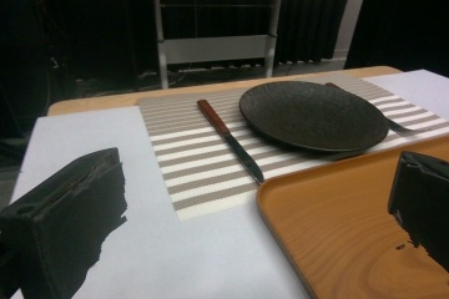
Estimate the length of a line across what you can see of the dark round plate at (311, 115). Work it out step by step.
Physical size ~ 20.1 cm
Edges: (240, 104), (387, 128)
Apparent size = sqrt((387 - 240)**2 + (128 - 104)**2) = 149 px
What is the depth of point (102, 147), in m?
0.332
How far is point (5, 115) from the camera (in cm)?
110.9
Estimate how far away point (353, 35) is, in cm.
147.5
